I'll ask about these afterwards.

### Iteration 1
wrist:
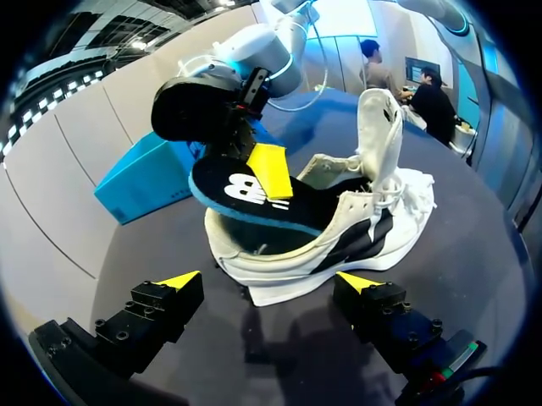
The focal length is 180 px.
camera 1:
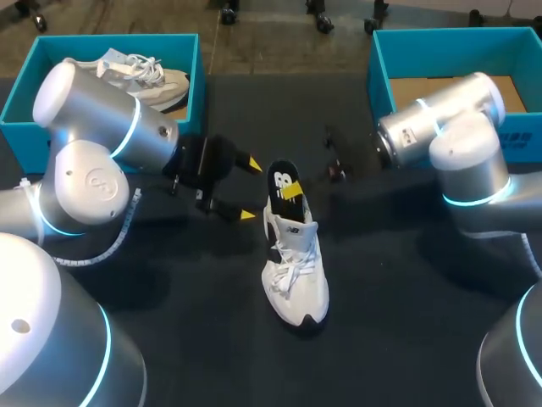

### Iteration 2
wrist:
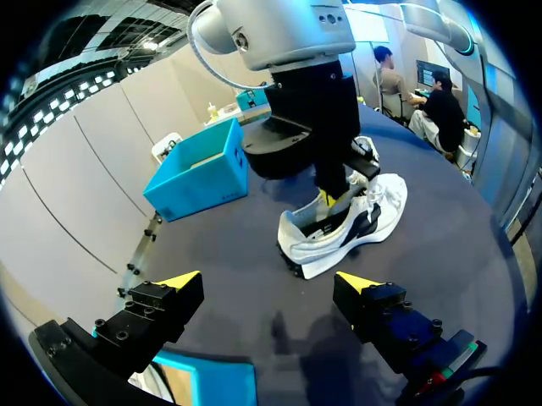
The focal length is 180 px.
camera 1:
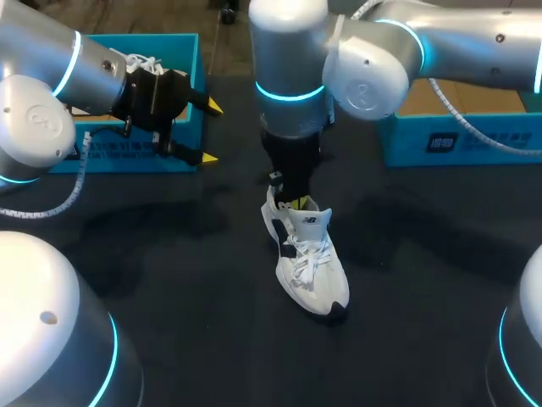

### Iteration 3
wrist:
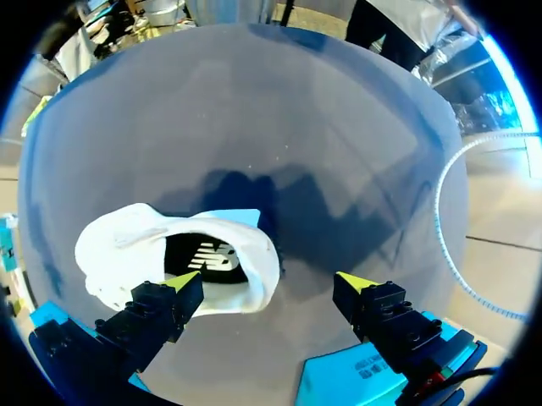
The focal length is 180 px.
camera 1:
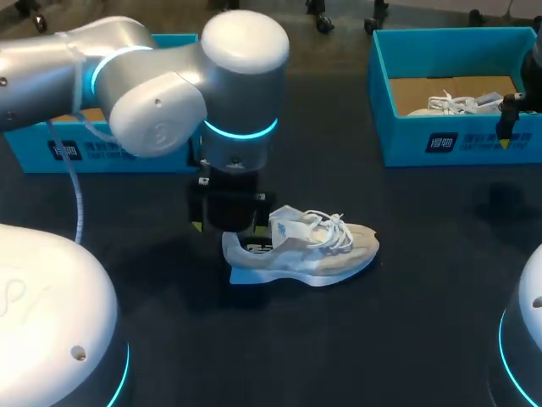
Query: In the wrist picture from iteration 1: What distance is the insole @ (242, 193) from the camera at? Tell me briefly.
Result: It's about 11 cm away.
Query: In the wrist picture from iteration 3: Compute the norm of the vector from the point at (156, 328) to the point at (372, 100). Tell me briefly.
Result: Roughly 38 cm.
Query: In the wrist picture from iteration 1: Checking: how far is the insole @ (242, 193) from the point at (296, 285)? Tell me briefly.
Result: About 12 cm.
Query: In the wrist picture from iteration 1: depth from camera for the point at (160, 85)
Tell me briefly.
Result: About 176 cm from the camera.
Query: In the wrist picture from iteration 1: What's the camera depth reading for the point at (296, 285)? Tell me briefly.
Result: Its depth is about 17 cm.
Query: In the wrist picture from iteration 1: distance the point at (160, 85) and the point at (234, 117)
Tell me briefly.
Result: Somewhere around 276 cm.
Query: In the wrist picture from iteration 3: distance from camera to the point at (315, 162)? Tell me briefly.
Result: It's about 23 cm away.
